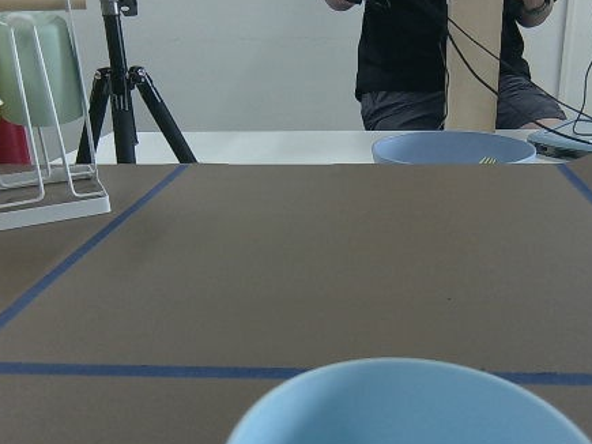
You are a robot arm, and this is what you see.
| point (30, 266) rearward offset from point (33, 347) (millimeters) | 105 |
| depth order point (38, 41) vs point (534, 259) - farther | point (38, 41) |
| 3D distance between point (33, 347) and point (534, 259) (millimeters) | 312 |
